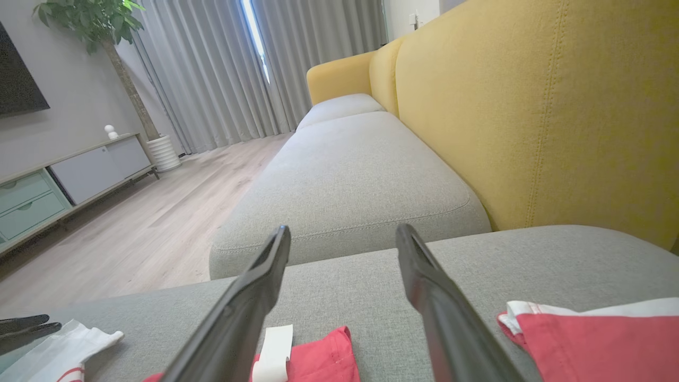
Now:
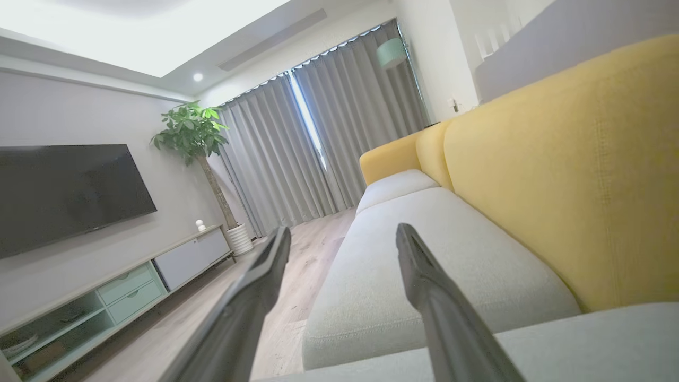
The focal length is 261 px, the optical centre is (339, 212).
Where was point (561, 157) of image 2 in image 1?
[512, 60]
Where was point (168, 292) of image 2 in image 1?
[73, 206]
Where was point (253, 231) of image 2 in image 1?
[180, 146]
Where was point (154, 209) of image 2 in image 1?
[45, 105]
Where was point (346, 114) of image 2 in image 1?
[297, 15]
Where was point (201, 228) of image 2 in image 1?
[112, 135]
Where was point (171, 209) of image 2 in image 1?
[68, 108]
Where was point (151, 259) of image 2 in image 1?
[46, 166]
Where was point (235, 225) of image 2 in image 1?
[157, 136]
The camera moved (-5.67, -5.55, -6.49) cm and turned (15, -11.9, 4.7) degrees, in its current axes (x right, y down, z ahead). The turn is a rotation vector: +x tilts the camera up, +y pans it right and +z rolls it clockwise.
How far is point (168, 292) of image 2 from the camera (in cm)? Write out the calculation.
Match in image 1: (73, 206)
Lens distortion: too large to triangulate
Depth ≈ 214.8 cm
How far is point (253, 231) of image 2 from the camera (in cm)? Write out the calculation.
Match in image 1: (180, 146)
Lens distortion: small
Corrected for the turn = (180, 146) rotated by (-15, 11.9, -4.7) degrees = (248, 228)
Disparity in x = 248 − 253 = -5 px, too small to triangulate
Depth ≈ 407.0 cm
